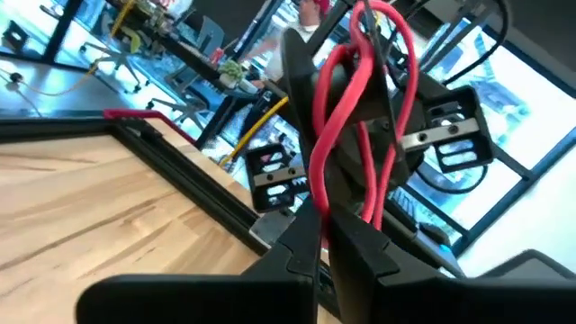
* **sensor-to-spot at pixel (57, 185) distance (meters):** 0.3
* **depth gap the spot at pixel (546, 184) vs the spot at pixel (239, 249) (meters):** 2.2
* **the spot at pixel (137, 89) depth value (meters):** 3.0
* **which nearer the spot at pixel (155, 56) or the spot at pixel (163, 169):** spot at pixel (163, 169)
